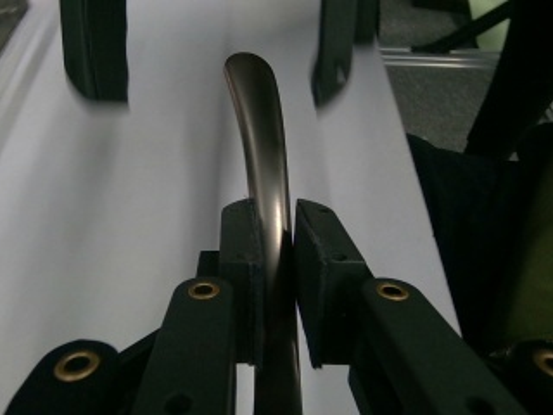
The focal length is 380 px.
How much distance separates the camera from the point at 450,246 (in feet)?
0.864

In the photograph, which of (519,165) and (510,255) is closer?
(510,255)

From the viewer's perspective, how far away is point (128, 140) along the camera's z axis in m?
0.214

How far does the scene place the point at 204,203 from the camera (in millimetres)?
198

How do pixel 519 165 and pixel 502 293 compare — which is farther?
pixel 519 165

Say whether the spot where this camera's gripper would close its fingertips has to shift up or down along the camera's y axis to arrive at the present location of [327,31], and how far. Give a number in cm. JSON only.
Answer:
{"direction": "up", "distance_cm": 5.2}

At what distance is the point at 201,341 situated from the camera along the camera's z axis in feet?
0.184

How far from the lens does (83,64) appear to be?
0.362 ft

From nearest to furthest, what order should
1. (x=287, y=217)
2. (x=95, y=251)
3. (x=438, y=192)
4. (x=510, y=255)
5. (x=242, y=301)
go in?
(x=242, y=301), (x=287, y=217), (x=95, y=251), (x=510, y=255), (x=438, y=192)

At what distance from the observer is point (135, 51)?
0.833 ft

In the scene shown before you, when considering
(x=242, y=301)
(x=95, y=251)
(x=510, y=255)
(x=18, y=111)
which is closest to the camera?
(x=242, y=301)

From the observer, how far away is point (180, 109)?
0.230 metres

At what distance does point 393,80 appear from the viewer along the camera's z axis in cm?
109.6

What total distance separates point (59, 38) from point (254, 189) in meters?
0.245

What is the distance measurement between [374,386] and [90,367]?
4.7cm

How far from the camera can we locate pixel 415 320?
6.3cm

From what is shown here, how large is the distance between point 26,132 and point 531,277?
0.306 meters

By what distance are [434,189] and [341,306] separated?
0.229 meters

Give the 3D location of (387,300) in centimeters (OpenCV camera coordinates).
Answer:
(1.9, 1.6, 6.8)

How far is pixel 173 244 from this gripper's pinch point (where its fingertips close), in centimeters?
8.7

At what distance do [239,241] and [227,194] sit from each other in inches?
4.77

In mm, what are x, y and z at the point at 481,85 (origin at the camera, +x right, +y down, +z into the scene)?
(575, -344, 1110)

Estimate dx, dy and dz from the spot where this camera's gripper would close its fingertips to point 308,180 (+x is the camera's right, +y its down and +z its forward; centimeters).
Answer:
(1.8, -2.2, 9.6)

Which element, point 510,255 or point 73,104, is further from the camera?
point 510,255

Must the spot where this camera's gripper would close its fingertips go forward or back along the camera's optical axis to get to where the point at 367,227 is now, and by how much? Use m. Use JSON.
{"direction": "forward", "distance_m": 0.084}

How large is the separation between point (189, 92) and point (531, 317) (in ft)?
0.775

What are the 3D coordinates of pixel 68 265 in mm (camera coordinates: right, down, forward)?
(-101, 28, 173)
